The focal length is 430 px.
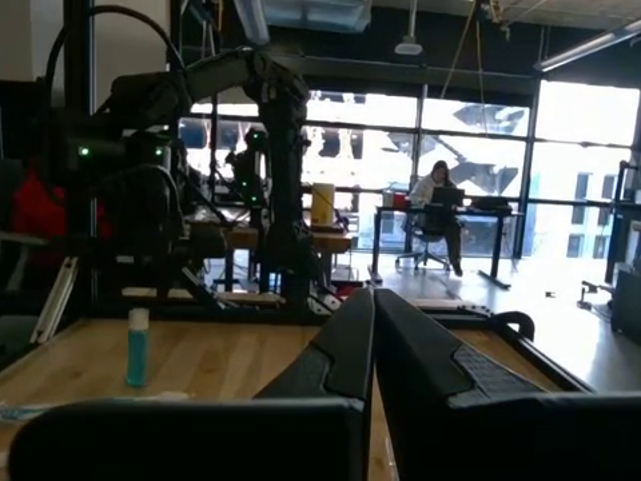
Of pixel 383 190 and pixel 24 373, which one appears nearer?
pixel 24 373

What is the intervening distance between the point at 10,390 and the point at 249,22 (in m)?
3.879

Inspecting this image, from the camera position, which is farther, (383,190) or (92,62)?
(383,190)

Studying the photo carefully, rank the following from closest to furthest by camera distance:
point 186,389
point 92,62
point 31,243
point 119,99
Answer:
1. point 119,99
2. point 186,389
3. point 92,62
4. point 31,243

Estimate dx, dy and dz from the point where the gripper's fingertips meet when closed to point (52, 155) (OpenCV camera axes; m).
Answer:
(-0.281, -0.102, 0.330)

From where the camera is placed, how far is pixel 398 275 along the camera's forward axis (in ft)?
13.492

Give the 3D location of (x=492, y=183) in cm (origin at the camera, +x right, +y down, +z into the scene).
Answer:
(185.4, -61.3, 459.5)

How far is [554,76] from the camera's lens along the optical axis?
4.362 meters

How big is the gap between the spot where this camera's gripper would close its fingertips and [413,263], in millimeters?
4597

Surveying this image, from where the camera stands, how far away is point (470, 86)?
4.412 m

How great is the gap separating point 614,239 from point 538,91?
69.12 inches

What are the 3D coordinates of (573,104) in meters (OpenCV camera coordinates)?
(2.667, -1.428, 4.411)

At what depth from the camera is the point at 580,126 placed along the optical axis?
444.3 cm

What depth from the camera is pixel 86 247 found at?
72.3 centimetres

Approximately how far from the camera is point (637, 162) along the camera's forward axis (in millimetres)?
3420

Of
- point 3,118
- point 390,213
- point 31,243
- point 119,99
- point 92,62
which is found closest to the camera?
point 119,99

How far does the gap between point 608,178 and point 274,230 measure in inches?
194.47

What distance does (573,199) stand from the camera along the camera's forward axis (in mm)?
4520

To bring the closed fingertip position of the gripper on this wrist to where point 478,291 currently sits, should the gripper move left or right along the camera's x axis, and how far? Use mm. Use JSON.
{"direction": "right", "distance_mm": 1370}

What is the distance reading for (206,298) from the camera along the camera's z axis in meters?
0.754

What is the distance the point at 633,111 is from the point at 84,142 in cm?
542.8

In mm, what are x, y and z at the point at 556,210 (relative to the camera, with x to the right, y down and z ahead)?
(2522, -321, 4511)

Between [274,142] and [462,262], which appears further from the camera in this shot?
[462,262]

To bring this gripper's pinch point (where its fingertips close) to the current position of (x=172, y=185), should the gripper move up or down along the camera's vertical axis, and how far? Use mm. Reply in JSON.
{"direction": "up", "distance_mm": 78}

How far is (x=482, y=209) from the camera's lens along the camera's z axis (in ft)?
14.352

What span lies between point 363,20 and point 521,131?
200.9 centimetres

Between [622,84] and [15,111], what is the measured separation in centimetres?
567.0
